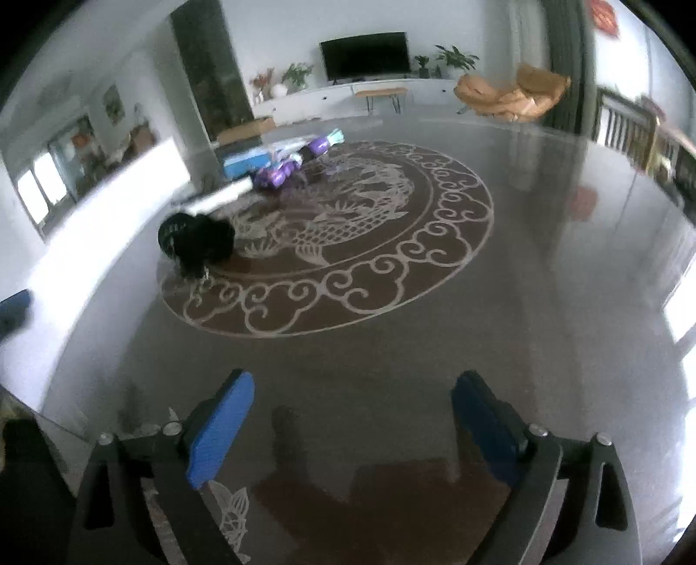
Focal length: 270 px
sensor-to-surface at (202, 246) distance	206mm.
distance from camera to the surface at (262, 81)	2139mm.
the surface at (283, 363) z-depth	142mm.
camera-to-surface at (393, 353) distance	135mm.
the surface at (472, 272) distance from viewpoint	159mm.
